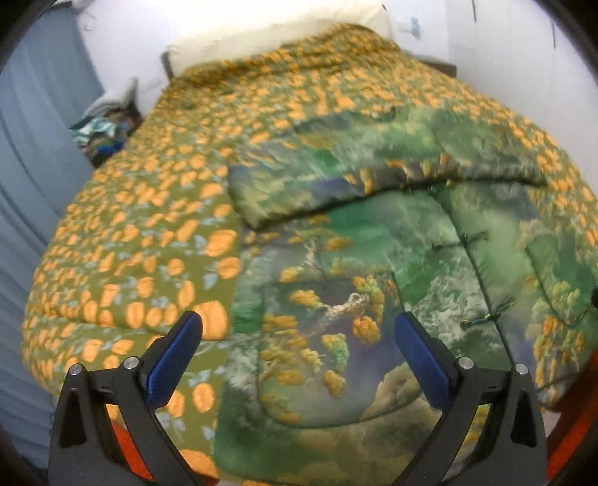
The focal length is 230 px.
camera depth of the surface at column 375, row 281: 214 mm
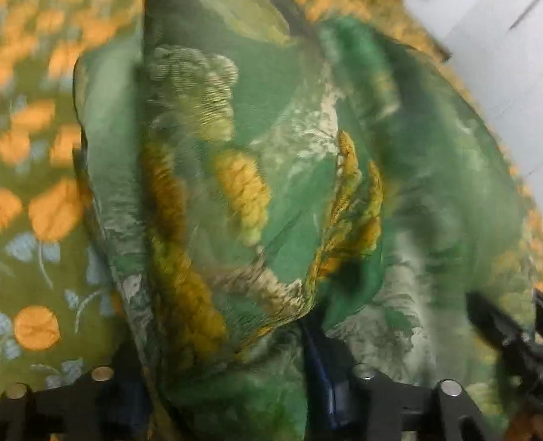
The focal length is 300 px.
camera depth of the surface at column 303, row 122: 86 mm
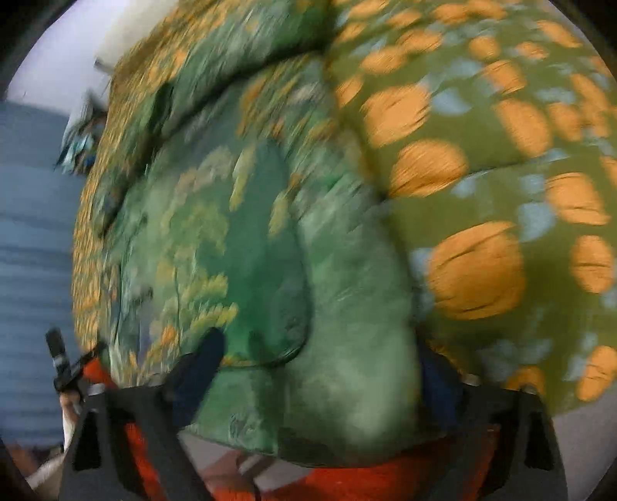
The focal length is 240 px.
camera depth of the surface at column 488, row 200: 87 mm
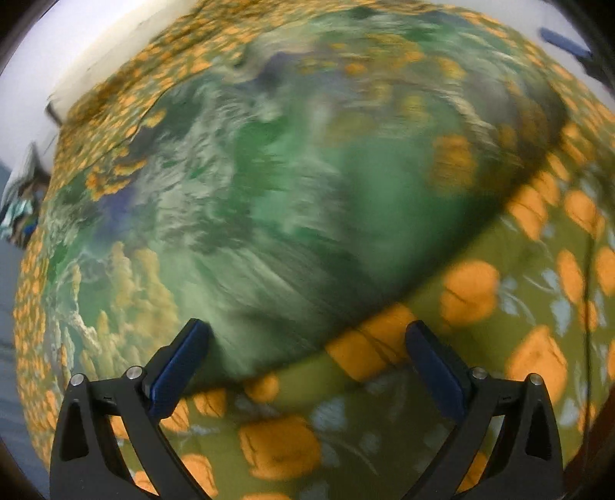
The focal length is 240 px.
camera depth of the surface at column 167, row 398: 62 mm
